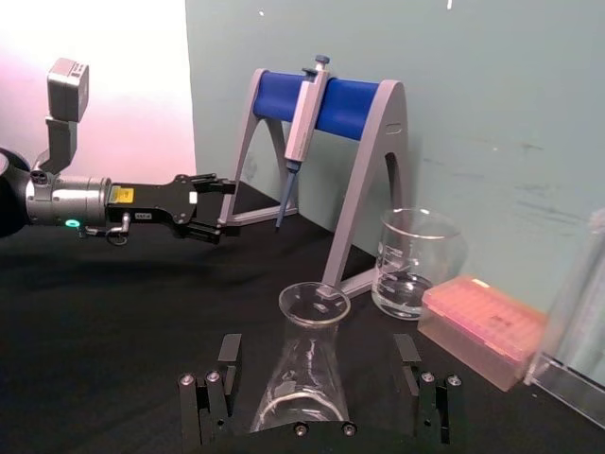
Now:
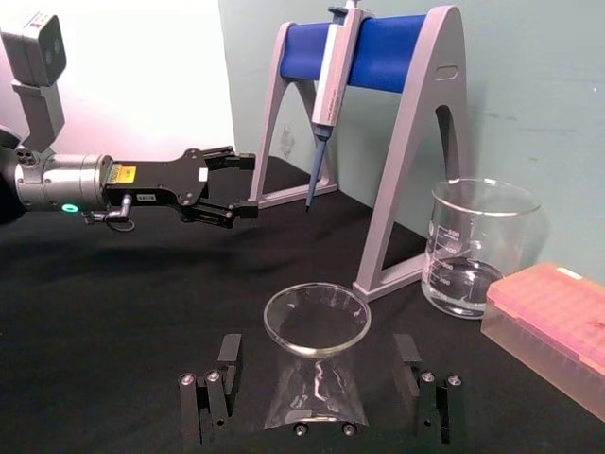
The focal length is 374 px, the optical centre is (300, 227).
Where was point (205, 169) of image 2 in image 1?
[194, 193]
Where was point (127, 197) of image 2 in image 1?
[126, 215]
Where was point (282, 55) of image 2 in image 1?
[255, 96]
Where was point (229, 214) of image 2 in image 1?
[217, 232]
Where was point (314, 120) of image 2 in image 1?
[287, 155]
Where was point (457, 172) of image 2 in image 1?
[400, 203]
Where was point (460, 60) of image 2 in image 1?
[404, 119]
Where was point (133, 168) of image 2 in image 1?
[131, 190]
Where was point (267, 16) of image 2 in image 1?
[236, 54]
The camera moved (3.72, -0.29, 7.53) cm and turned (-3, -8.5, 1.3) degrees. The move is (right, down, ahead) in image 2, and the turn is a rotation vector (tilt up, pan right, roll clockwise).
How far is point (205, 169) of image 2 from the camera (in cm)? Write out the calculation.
Match in image 1: (194, 193)
Lens distortion: small
Corrected for the turn = (194, 193) rotated by (3, 8.5, -1.3) degrees = (251, 176)
Parallax in x = 251 - 205 = 46 px
Pixels from centre = 251 - 300 = -49 px
Depth = (focal length * move right - pixels from centre * move ahead) / parallax = (374 * 3.72 - (-49) * 7.53) / 46 = (1391.28 - (-368.97)) / 46 = 1760.25 / 46 = 38.3 cm
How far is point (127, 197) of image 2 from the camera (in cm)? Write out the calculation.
Match in image 1: (126, 215)
Lens distortion: small
Corrected for the turn = (126, 215) rotated by (3, 8.5, -1.3) degrees = (189, 200)
Parallax in x = 189 - 127 = 62 px
Pixels from centre = 189 - 300 = -111 px
Depth = (focal length * move right - pixels from centre * move ahead) / parallax = (374 * 3.72 - (-111) * 7.53) / 62 = (1391.28 - (-835.83)) / 62 = 2227.11 / 62 = 35.9 cm
